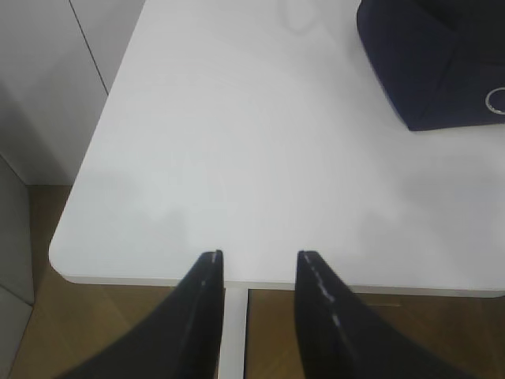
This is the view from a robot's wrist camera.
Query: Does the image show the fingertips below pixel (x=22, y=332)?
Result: No.
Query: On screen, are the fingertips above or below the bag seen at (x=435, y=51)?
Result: Below.
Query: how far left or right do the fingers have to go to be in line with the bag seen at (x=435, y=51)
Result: 16.9 centimetres right.
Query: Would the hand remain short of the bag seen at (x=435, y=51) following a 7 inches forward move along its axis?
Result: Yes.
